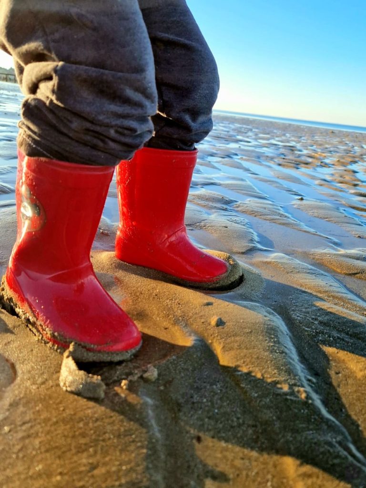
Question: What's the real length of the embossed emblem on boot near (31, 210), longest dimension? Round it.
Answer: Approximately 5cm

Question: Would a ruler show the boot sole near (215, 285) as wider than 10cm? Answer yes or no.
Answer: No

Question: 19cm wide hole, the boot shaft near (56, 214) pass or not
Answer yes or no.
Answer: Yes

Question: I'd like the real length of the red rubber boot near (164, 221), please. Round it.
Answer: Approximately 19cm

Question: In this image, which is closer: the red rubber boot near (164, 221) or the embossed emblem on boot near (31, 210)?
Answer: The embossed emblem on boot

